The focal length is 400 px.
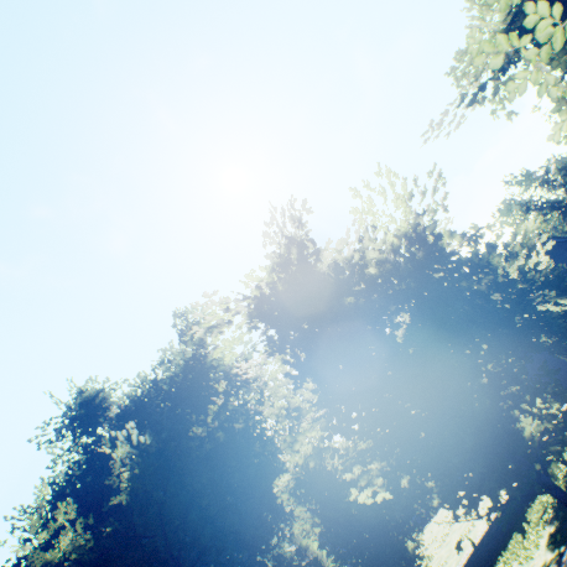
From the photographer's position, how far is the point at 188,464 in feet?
91.9

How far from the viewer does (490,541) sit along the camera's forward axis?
13537 mm

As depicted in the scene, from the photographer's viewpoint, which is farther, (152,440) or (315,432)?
(152,440)

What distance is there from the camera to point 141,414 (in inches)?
1597

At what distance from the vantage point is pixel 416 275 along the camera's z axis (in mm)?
5900

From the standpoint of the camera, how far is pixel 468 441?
17.4ft

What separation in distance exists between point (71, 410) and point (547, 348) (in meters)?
49.0

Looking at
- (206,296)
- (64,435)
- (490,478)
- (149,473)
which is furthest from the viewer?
(64,435)

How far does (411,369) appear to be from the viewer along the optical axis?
18.0 ft

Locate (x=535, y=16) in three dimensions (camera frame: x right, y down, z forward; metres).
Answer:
(1.01, -1.05, 1.58)

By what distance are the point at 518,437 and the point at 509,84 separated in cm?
556

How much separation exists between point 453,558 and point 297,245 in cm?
2035

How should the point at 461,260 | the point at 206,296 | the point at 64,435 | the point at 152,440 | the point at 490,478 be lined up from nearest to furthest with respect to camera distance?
the point at 490,478 → the point at 461,260 → the point at 206,296 → the point at 152,440 → the point at 64,435

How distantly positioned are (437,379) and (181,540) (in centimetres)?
2422

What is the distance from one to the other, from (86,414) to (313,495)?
1337 inches

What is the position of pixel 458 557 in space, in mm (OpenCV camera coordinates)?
(8708, 13665, 17747)

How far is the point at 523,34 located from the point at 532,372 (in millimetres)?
30652

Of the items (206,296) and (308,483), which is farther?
(308,483)

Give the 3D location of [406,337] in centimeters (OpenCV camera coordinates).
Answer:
(204, 90, 628)

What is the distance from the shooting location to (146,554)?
975 inches

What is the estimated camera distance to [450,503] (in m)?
4.71

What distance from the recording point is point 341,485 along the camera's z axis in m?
13.3

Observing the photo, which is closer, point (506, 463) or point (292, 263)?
point (506, 463)
